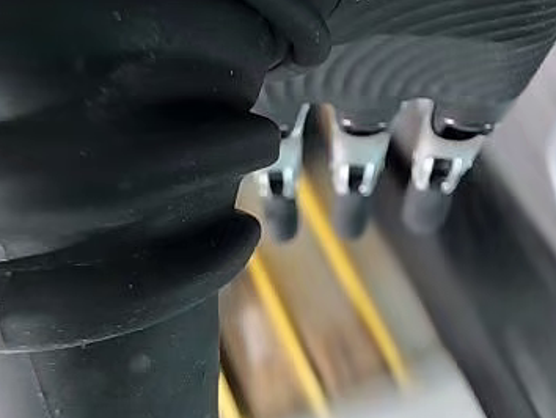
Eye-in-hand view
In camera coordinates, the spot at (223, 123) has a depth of 6.4 cm.
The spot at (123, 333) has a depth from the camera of 6.1 cm.
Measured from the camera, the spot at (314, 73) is 10.9 cm away.
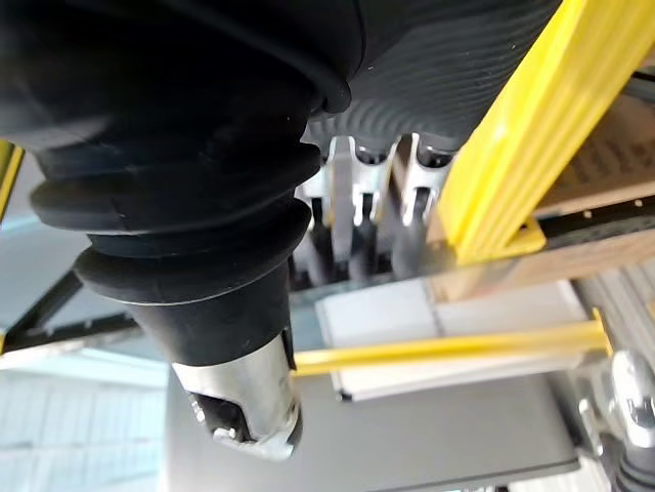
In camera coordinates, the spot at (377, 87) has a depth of 8.2 cm.
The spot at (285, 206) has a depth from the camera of 8.0 cm.
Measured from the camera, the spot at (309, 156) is 7.0 cm away.
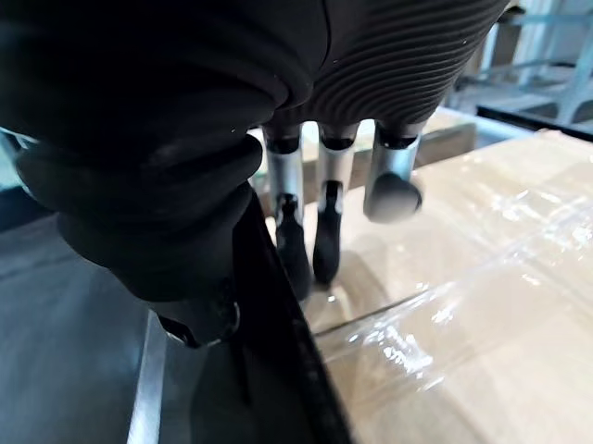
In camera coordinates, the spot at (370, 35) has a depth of 6.4 cm.
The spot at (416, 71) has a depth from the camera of 7.6 cm.
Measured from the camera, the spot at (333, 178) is 13.3 cm away.
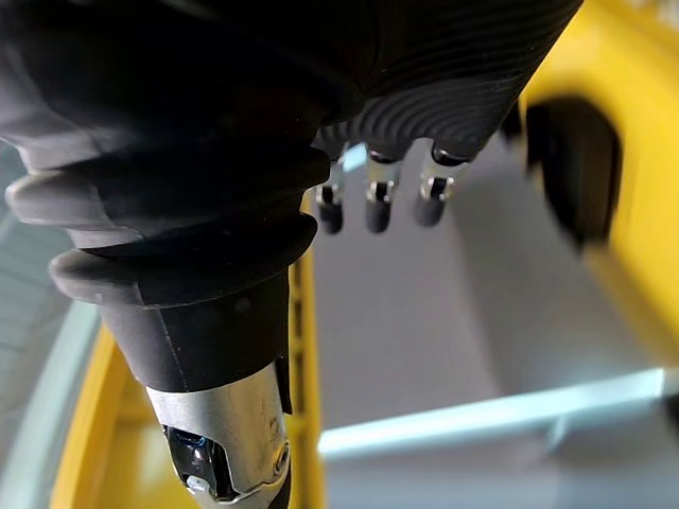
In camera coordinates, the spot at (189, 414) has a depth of 7.9 cm.
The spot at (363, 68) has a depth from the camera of 6.2 cm.
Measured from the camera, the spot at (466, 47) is 7.0 cm away.
